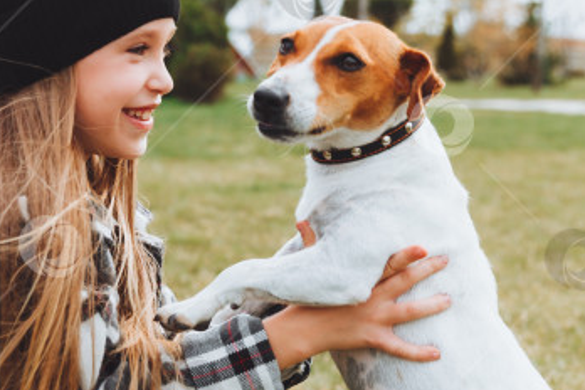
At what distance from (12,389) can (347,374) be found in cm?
69

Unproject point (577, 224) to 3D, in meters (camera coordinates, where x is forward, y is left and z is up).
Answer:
(7.63, -2.10, -0.21)

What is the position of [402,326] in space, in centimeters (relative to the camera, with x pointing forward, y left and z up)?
(190, -20, -25)

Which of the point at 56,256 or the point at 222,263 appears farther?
the point at 222,263

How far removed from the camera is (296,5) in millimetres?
2386

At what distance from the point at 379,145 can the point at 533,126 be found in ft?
43.9

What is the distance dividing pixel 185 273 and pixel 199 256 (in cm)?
34

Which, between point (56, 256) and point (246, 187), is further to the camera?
point (246, 187)

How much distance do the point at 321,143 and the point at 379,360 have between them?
438 mm

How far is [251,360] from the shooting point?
1872 mm

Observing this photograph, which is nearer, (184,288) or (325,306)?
(325,306)

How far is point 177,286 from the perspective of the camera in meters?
5.03

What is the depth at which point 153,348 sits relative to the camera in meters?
1.89

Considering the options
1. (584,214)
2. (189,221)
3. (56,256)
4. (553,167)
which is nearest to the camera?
(56,256)

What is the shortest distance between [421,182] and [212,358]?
54 centimetres

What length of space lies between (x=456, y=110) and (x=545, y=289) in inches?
134

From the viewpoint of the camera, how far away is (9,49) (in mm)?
1825

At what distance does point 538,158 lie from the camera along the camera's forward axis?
1149cm

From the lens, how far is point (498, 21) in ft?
64.5

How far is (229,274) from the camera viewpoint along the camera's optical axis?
1.88 metres

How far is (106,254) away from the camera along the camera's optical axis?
190 centimetres

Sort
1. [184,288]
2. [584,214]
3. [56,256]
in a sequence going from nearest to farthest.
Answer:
[56,256]
[184,288]
[584,214]

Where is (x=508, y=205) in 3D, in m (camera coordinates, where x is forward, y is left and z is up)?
(8.39, -1.77, -0.08)
